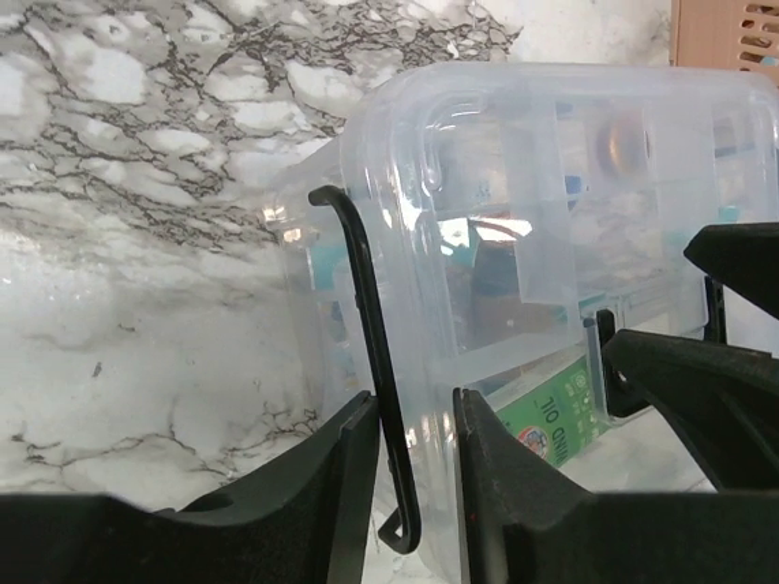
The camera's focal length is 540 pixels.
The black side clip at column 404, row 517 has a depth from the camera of 15 centimetres.
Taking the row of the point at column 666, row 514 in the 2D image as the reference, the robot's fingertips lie above it.
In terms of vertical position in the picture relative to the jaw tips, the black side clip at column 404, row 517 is further down.
